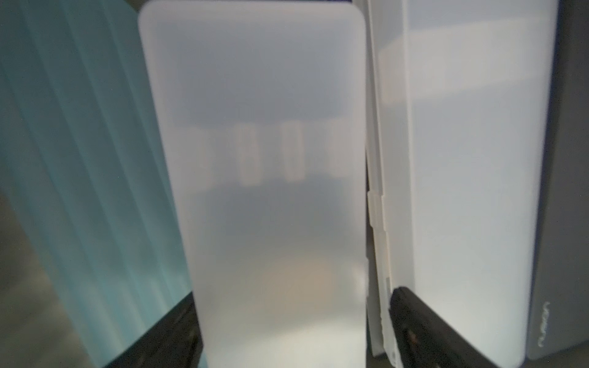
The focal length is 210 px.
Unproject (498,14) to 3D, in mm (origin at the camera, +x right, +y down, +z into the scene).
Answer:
(88, -68, 90)

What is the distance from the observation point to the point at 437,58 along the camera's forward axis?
0.090m

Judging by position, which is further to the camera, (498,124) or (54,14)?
(498,124)

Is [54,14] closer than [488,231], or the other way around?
[54,14]

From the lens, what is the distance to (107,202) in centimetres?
9.4

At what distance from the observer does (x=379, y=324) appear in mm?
124

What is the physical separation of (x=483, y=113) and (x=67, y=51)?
0.181 meters

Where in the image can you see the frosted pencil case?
(255, 160)

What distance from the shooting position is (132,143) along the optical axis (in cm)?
9.0

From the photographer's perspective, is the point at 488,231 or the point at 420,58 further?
the point at 488,231

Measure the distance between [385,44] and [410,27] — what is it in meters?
0.012

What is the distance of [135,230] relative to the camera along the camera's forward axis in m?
0.098

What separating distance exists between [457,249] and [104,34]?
0.611 ft

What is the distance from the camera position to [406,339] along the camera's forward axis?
84mm

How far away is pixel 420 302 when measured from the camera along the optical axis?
0.082 metres

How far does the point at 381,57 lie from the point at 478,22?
0.150 ft

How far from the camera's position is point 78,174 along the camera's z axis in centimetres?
9.0

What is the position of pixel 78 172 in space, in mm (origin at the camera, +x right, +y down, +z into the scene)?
(-95, -4, 90)
